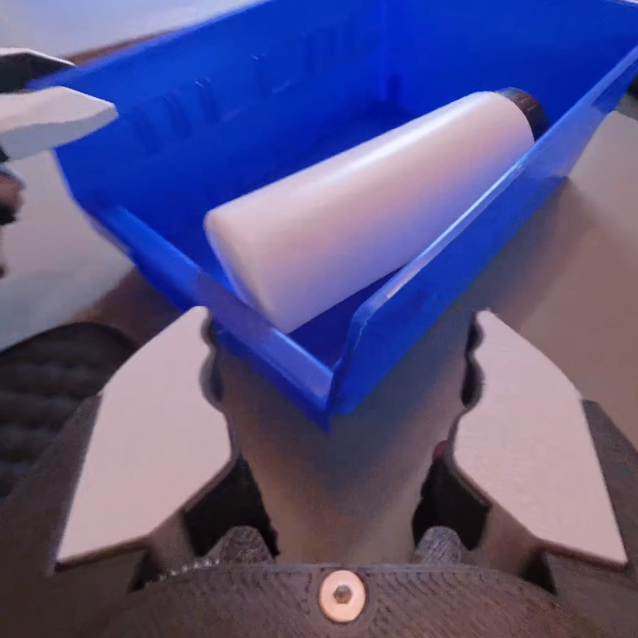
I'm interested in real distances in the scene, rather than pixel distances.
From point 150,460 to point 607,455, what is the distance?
0.088 m

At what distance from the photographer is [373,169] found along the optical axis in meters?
0.193

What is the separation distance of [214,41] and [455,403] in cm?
25.3

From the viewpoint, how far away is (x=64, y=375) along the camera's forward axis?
20.3 centimetres

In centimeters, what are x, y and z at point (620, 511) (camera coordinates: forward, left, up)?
(6.1, -5.1, -3.3)

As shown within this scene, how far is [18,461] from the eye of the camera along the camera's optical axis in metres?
0.178

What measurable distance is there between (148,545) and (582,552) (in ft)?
0.221

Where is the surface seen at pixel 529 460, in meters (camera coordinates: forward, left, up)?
(0.070, -0.040, -0.027)

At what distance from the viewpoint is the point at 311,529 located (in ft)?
0.546

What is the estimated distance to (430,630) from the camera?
45 mm

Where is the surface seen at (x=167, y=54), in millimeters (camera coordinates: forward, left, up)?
(228, 84, 149)

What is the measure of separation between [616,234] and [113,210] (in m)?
0.316

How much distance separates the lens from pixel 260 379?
0.211 m

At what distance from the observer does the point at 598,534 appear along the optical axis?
0.058 metres

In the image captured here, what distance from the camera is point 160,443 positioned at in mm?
77

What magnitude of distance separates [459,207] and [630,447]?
0.167 m

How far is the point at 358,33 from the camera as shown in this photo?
0.314m

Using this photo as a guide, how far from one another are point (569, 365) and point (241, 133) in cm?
26.0
